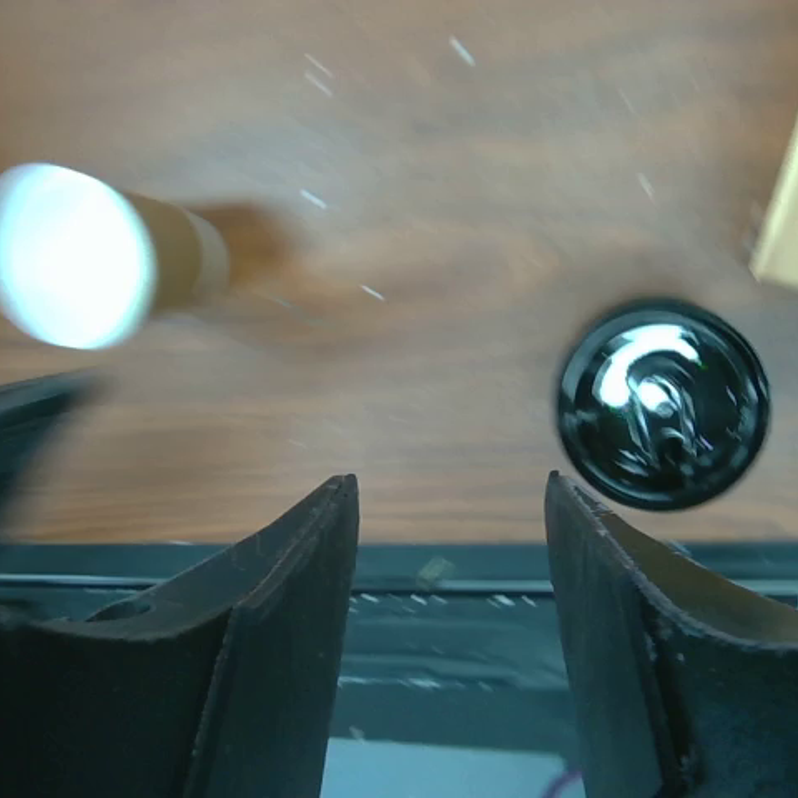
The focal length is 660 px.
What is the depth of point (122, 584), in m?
0.484
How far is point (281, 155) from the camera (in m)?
0.383
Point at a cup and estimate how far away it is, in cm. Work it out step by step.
Pixel: (82, 258)
Opposite edges: (67, 347), (120, 191)
Apparent span = √((120 - 67)² + (347 - 191)²) = 165 px
Physical span ≈ 8.6 cm
Depth = focal length × physical span / apparent span = 660 × 8.6 / 165 = 34.4 cm
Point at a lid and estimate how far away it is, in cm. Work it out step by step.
Pixel: (662, 398)
Opposite edges: (596, 486), (729, 326)
Apparent span = √((729 - 596)² + (486 - 326)²) = 208 px
Physical span ≈ 9.4 cm
Depth = focal length × physical span / apparent span = 660 × 9.4 / 208 = 29.8 cm
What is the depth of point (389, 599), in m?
0.438
